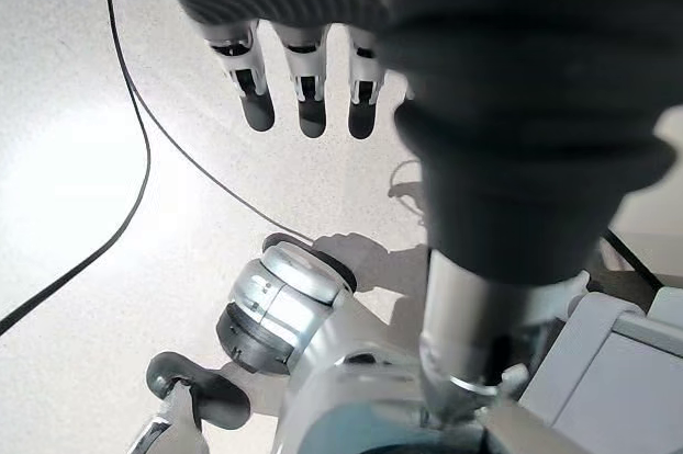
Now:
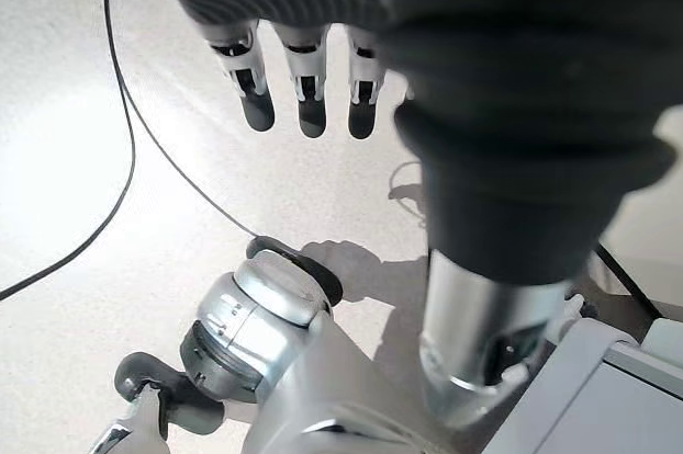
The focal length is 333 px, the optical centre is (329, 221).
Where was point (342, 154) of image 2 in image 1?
[347, 150]
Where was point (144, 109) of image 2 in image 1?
[157, 116]
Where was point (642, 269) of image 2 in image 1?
[643, 242]
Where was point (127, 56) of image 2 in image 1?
[137, 68]
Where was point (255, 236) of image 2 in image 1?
[269, 233]
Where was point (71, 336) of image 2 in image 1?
[99, 341]
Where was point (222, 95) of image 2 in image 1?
[228, 101]
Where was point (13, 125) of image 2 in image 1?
[31, 141]
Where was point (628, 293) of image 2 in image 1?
[632, 268]
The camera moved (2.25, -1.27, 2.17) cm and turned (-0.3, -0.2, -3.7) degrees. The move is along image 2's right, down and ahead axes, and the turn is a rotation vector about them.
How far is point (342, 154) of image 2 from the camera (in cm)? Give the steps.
Same point in image 1: (347, 150)
Lens distortion: small
With the camera's turn undone = (347, 150) rotated by (0.3, 0.2, 3.7) degrees = (353, 150)
Disparity in x = 353 - 342 = 11 px
Pixels from centre = 353 - 329 = 24 px
Depth = (focal length * move right - pixels from centre * move ahead) / disparity = (333 * 2.25 - 24 * 2.17) / 11 = (749.25 - 52.08) / 11 = 697.17 / 11 = 63.4 cm
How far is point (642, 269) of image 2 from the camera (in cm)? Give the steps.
Same point in image 1: (643, 242)
Lens distortion: small
With the camera's turn undone = (643, 242) rotated by (0.3, 0.2, 3.7) degrees = (643, 261)
Disparity in y = 261 - 269 = -8 px, too small to triangulate
Depth: about 69.5 cm
